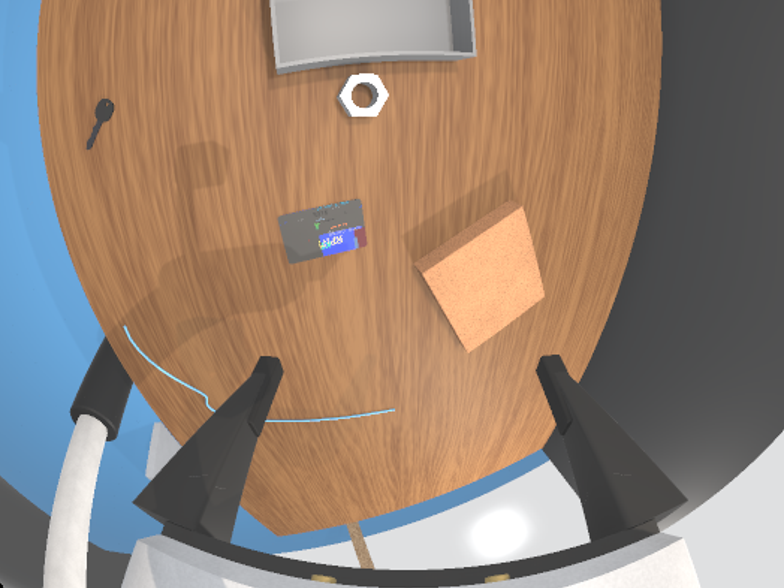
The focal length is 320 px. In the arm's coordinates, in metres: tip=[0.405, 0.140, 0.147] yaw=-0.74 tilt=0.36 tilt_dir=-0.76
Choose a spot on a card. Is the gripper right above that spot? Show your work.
Card: at (323, 231)
Where the gripper would land: (329, 209)
Error right in the image ≈ -0.007 m
Error up in the image ≈ -0.023 m
Image right, in the arm's axes = (cos(yaw), sin(yaw)) = (cos(-0.74), sin(-0.74)) = (0.738, -0.674)
Image up, in the arm's axes = (-sin(yaw), cos(yaw)) = (0.674, 0.738)
Move = error right * image right + error up * image up = -0.007 * (0.738, -0.674) + (-0.023) * (0.674, 0.738) = (-0.021, -0.012) m
Target = tip + move = (0.405, 0.140) + (-0.021, -0.012) = (0.384, 0.128) m
Length of the move = sqrt((-0.021)^2 + (-0.012)^2) = 0.024 m
Lined up (within 0.02 m)? 0.024 >= 0.02, so no
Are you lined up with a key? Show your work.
Key: at (102, 117)
Where the gripper would land: (329, 209)
Error right in the image ≈ -0.216 m
Error up in the image ≈ 0.136 m
Image right, in the arm's axes = (cos(yaw), sin(yaw)) = (cos(-0.74), sin(-0.74)) = (0.738, -0.674)
Image up, in the arm's axes = (-sin(yaw), cos(yaw)) = (0.674, 0.738)
Move = error right * image right + error up * image up = -0.216 * (0.738, -0.674) + 0.136 * (0.674, 0.738) = (-0.068, 0.246) m
Target = tip + move = (0.405, 0.140) + (-0.068, 0.246) = (0.337, 0.386) m
Length of the move = sqrt((-0.068)^2 + 0.246^2) = 0.255 m
Lined up (within 0.02 m)? 0.255 >= 0.02, so no
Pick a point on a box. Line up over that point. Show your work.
Box: at (485, 276)
Where the gripper would land: (329, 209)
Error right in the image ≈ 0.176 m
Error up in the image ≈ -0.099 m
Image right, in the arm's axes = (cos(yaw), sin(yaw)) = (cos(-0.74), sin(-0.74)) = (0.738, -0.674)
Image up, in the arm's axes = (-sin(yaw), cos(yaw)) = (0.674, 0.738)
Move = error right * image right + error up * image up = 0.176 * (0.738, -0.674) + (-0.099) * (0.674, 0.738) = (0.063, -0.192) m
Target = tip + move = (0.405, 0.140) + (0.063, -0.192) = (0.468, -0.052) m
Length of the move = sqrt(0.063^2 + (-0.192)^2) = 0.202 m
Lined up before moving (within 0.02 m)? 0.202 >= 0.02, so no
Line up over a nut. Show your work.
Nut: at (376, 95)
Where the gripper would land: (329, 209)
Error right in the image ≈ 0.050 m
Error up in the image ≈ 0.109 m
Image right, in the arm's axes = (cos(yaw), sin(yaw)) = (cos(-0.74), sin(-0.74)) = (0.738, -0.674)
Image up, in the arm's axes = (-sin(yaw), cos(yaw)) = (0.674, 0.738)
Move = error right * image right + error up * image up = 0.050 * (0.738, -0.674) + 0.109 * (0.674, 0.738) = (0.110, 0.047) m
Target = tip + move = (0.405, 0.140) + (0.110, 0.047) = (0.515, 0.187) m
Length of the move = sqrt(0.110^2 + 0.047^2) = 0.120 m
Lined up before moving (within 0.02 m)? 0.120 >= 0.02, so no
